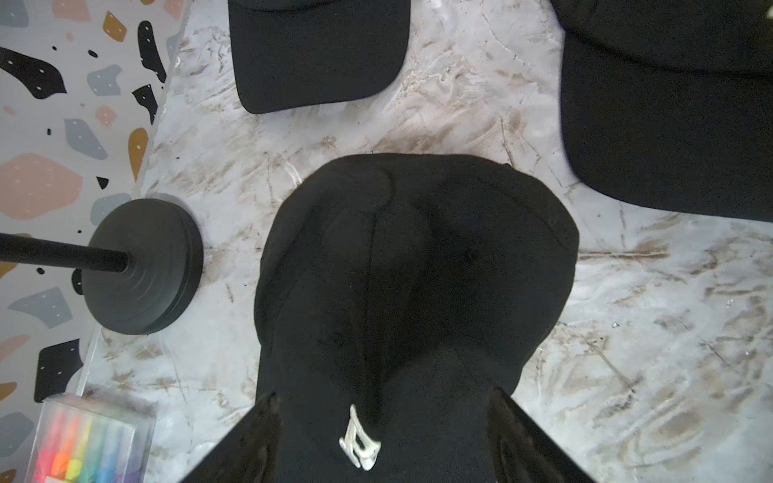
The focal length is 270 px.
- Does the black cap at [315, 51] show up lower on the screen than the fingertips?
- No
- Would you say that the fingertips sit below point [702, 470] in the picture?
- No
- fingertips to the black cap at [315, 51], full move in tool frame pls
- 55mm left, then 126mm up, then 207mm forward
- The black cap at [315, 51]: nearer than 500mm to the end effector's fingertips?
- Yes
